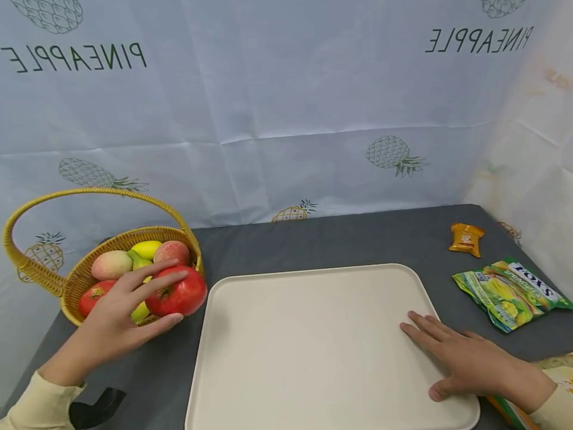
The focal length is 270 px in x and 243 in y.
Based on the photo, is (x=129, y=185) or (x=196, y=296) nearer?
(x=196, y=296)

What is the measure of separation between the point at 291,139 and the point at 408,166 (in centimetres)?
28.5

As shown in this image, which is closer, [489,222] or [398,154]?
[398,154]

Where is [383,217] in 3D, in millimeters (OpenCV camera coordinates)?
(261, 7, 732)

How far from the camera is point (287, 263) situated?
2.039 feet

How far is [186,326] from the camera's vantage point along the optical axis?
1.648ft

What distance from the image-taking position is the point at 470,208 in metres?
0.725

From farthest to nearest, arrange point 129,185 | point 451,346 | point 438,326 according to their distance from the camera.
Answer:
1. point 129,185
2. point 438,326
3. point 451,346

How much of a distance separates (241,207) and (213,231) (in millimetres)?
127

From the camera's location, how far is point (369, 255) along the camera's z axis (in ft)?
2.034

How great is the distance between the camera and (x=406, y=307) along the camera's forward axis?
0.513m

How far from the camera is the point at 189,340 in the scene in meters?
0.487

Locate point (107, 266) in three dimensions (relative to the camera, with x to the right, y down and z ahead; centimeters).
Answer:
(-35.8, 11.5, 56.3)

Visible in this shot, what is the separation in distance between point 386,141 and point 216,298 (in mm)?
504

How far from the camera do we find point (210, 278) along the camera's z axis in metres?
0.609

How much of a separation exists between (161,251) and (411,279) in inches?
20.40

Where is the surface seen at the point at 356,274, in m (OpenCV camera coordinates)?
(0.148, 0.138, 0.570)

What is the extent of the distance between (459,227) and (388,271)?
24.1 centimetres

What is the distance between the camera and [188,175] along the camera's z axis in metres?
0.587

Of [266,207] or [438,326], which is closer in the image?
[438,326]

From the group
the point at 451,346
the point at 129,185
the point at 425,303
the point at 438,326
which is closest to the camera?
the point at 451,346

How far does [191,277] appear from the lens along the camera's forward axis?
39.5 centimetres

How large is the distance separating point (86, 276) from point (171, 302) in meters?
0.312
